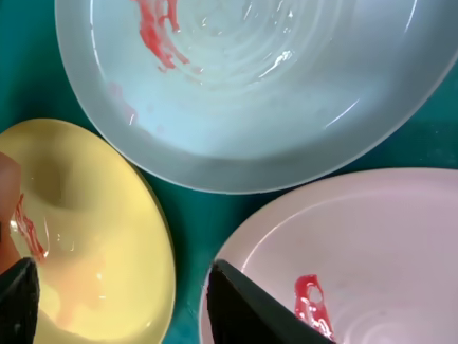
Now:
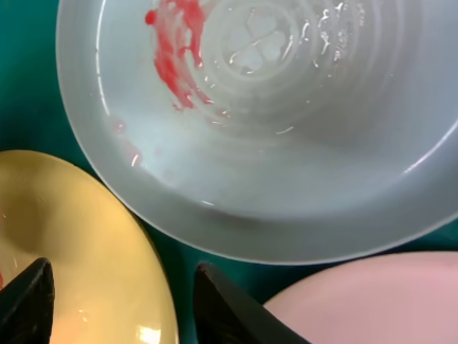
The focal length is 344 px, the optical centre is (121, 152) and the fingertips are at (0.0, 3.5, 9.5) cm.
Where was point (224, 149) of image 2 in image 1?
[204, 103]
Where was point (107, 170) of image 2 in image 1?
[108, 129]
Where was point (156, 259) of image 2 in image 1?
[155, 204]
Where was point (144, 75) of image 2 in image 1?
[132, 44]
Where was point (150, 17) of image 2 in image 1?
out of view
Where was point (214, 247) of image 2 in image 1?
[204, 185]
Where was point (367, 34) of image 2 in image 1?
out of view
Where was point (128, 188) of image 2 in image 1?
[128, 144]
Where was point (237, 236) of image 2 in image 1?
[219, 175]
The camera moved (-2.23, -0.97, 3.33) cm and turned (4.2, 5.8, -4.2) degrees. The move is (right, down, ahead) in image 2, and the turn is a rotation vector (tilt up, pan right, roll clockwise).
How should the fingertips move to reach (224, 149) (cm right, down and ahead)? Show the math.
In image 1: (204, 103)
Lens distortion: small
Corrected for the turn = (204, 103) rotated by (-4.2, -5.8, 4.2) degrees = (170, 134)
Shift in x = 170 - 224 = -54 px
Pixels from centre = 170 - 121 = 49 px
Depth = (focal length * move right - pixels from centre * move ahead) / shift = (344 * (-2.23) - 49 * 3.33) / (-54) = (-767.12 - 163.17) / (-54) = -930.29 / (-54) = 17.2 cm
Right of the camera = (x - centre x) * depth / focal length = (224 - 121) * 17.2 / 344 = 5.1 cm
Down from the camera = (y - centre y) * depth / focal length = (149 - 152) * 17.2 / 344 = -0.1 cm
From the fingertips = (right, down, depth) - fingertips = (5.1, -0.1, 17.2) - (0.0, 3.5, 9.5) = (5.1, -3.6, 7.7) cm
Between the fingers? no
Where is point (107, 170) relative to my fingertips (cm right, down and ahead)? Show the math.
In image 1: (108, 129)
Lens distortion: small
Corrected for the turn = (108, 129) rotated by (-4.2, -5.8, 4.2) degrees = (74, 152)
Shift in x = 74 - 107 = -33 px
Pixels from centre = 74 - 121 = -47 px
Depth = (focal length * move right - pixels from centre * move ahead) / shift = (344 * (-2.23) - (-47) * 3.33) / (-33) = (-767.12 - (-156.51)) / (-33) = -610.61 / (-33) = 18.5 cm
Right of the camera = (x - centre x) * depth / focal length = (107 - 121) * 18.5 / 344 = -0.8 cm
Down from the camera = (y - centre y) * depth / focal length = (170 - 152) * 18.5 / 344 = 1.0 cm
From the fingertips = (right, down, depth) - fingertips = (-0.8, 1.0, 18.5) - (0.0, 3.5, 9.5) = (-0.8, -2.5, 9.0) cm
Between the fingers? no
